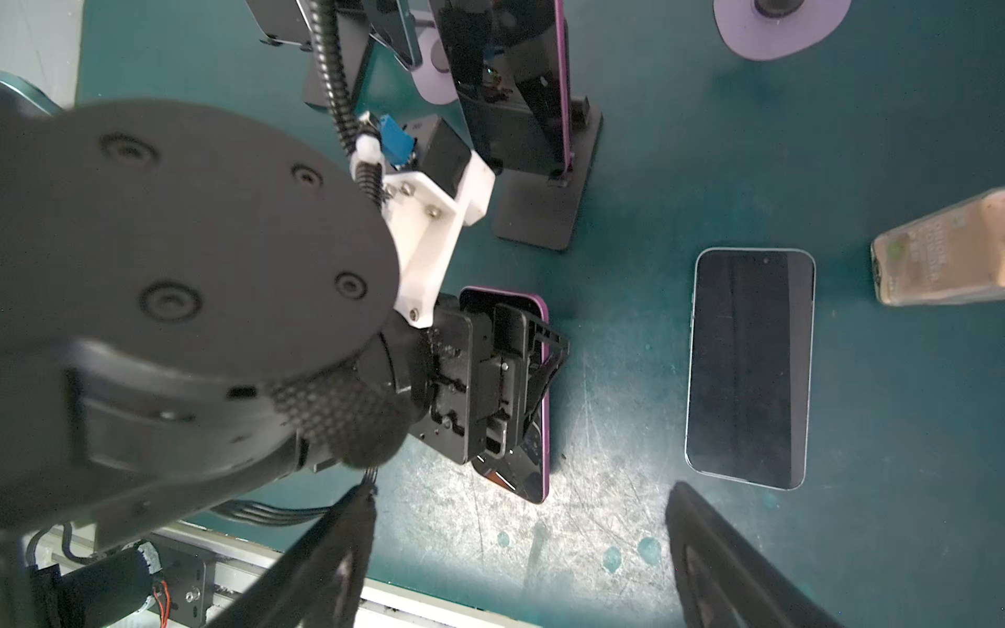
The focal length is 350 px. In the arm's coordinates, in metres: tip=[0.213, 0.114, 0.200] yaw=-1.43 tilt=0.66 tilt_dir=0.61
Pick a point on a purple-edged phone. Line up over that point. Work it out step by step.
Purple-edged phone: at (518, 472)
Spot straight below the gripper: (598, 399)
Gap right in the picture ≈ -0.054 m
Gap up in the picture ≈ -0.046 m
Picture right, in the arm's axes = (cos(yaw), sin(yaw)) = (cos(-1.43), sin(-1.43)) = (0.140, -0.990)
Picture up, in the arm's axes = (-sin(yaw), cos(yaw)) = (0.990, 0.140)
Move = gap right * picture right + gap up * picture up = -0.054 * (0.140, -0.990) + (-0.046) * (0.990, 0.140) = (-0.053, 0.047) m
Target = tip + move = (0.213, 0.114) + (-0.053, 0.047) = (0.160, 0.161) m
Length of the move = sqrt((-0.053)^2 + 0.047^2) = 0.071 m
Lined up already (within 0.02 m)? 0.071 >= 0.02, so no
